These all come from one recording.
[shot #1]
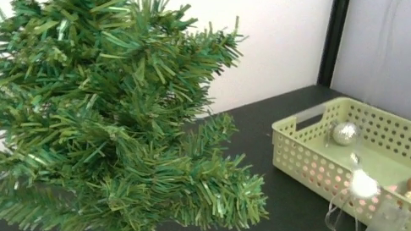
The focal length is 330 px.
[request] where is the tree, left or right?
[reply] left
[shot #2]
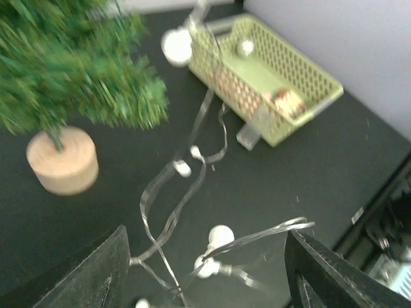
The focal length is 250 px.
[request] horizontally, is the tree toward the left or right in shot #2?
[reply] left
